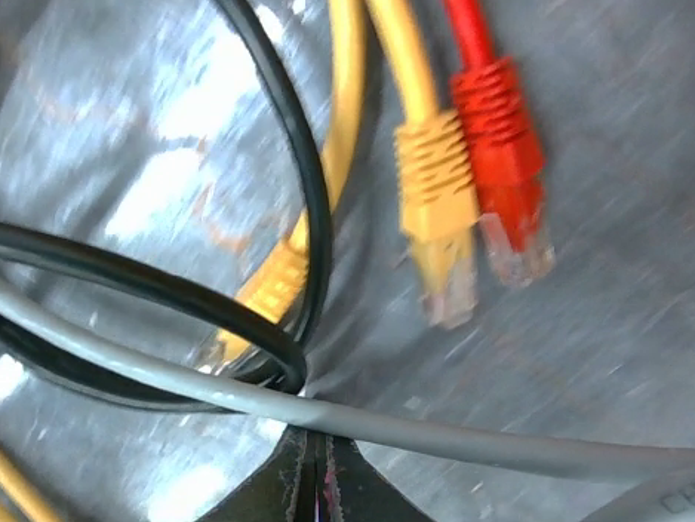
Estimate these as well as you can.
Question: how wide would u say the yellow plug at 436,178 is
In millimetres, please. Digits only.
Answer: 16

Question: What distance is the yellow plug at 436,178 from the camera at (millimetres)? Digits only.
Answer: 117

